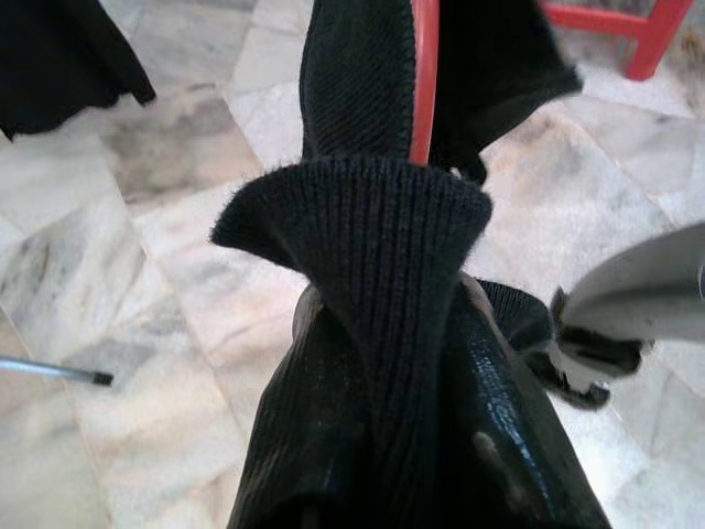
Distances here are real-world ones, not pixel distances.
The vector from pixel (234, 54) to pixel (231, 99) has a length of 13.7 cm.
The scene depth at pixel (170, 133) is 100.8 cm.
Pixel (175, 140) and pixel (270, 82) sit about 25.7 cm from each other.
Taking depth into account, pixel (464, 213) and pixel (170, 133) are 108.5 cm apart.
